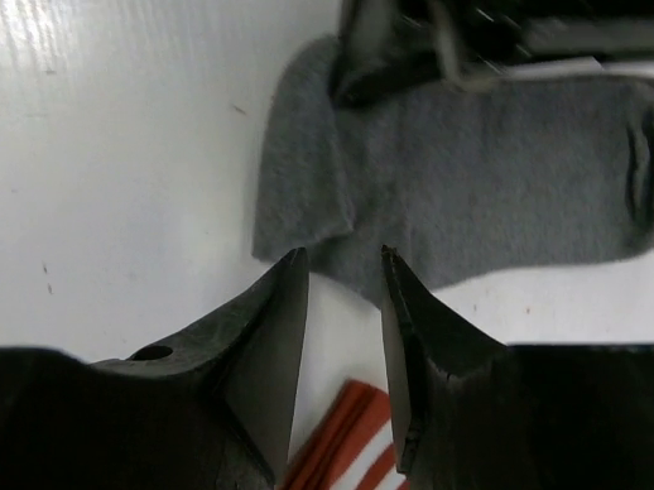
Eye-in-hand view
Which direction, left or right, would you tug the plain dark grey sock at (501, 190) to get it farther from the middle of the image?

right

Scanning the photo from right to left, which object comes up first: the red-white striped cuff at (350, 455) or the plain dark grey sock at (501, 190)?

the plain dark grey sock

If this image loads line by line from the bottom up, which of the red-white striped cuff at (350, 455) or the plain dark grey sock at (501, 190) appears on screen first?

the red-white striped cuff

